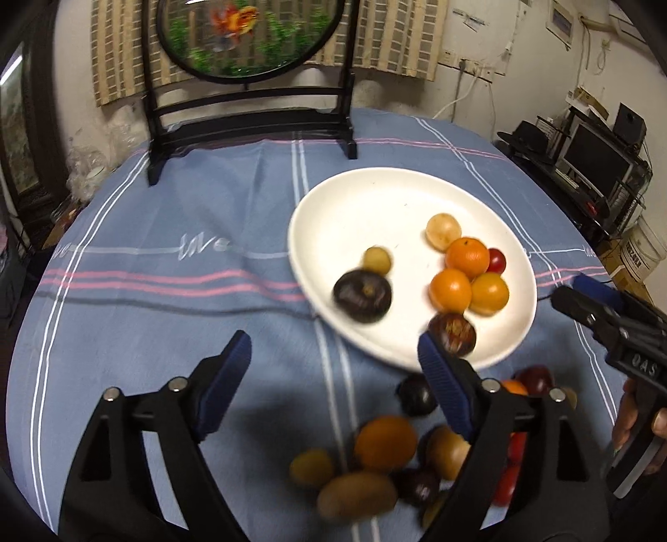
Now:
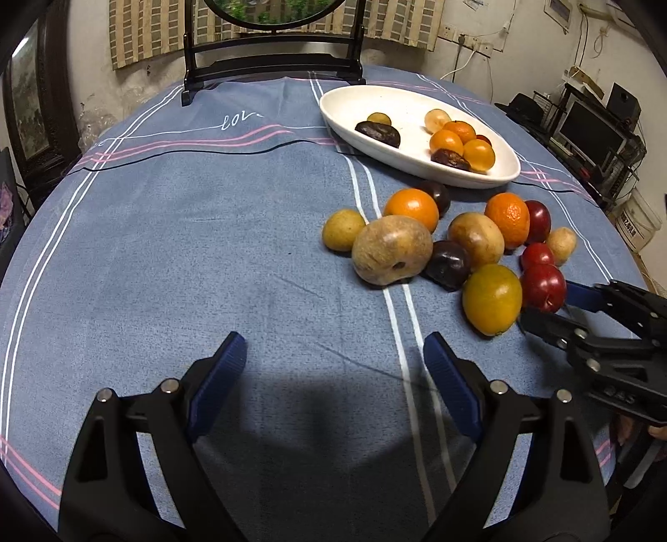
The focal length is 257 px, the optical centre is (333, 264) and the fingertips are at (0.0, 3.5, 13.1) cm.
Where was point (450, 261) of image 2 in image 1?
[420, 496]
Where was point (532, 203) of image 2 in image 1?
[534, 374]
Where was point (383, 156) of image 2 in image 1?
[366, 344]
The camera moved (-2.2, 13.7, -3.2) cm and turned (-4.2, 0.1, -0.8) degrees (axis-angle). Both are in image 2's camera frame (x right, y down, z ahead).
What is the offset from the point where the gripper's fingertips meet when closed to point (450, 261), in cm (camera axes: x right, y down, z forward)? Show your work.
In image 1: (420, 496)
Lens distortion: too large to triangulate
Depth ≈ 14.1 cm
Right of the camera ≈ 6.9 cm
Down from the camera ≈ -0.2 cm
From the fingertips = (right, down, depth) - fingertips = (6.9, -0.2, 14.1) - (0.0, 3.5, 13.1) = (6.9, -3.7, 1.0) cm
Would the fingertips close on that exact spot? no
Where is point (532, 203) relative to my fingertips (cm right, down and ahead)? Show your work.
In image 1: (534, 374)
Lens distortion: too large to triangulate
Depth ≈ 17.8 cm
Right of the camera ≈ 18.3 cm
Down from the camera ≈ -5.6 cm
From the fingertips = (right, down, depth) - fingertips = (18.3, -5.6, 17.8) - (0.0, 3.5, 13.1) = (18.3, -9.1, 4.7) cm
Would the fingertips close on that exact spot? no
